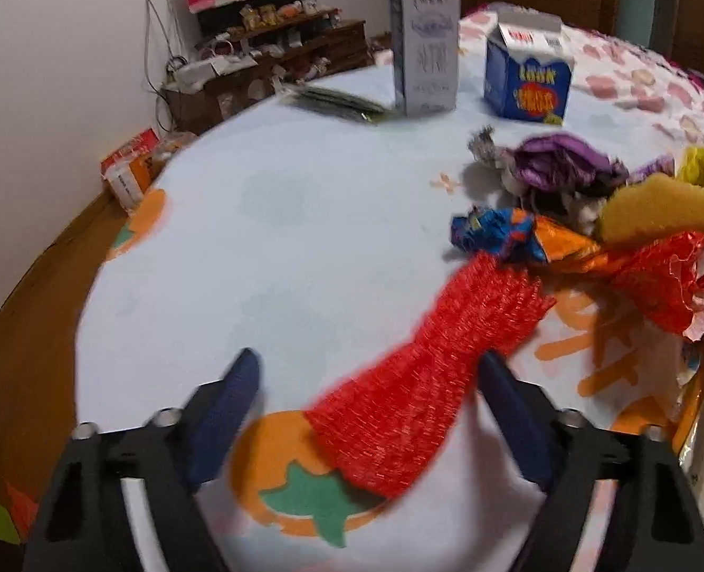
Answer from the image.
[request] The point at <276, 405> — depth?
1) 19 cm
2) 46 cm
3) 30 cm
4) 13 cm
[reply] 4
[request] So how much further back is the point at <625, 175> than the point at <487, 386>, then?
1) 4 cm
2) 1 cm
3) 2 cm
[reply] 1
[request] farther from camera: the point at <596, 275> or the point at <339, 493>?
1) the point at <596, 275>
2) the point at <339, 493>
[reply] 1
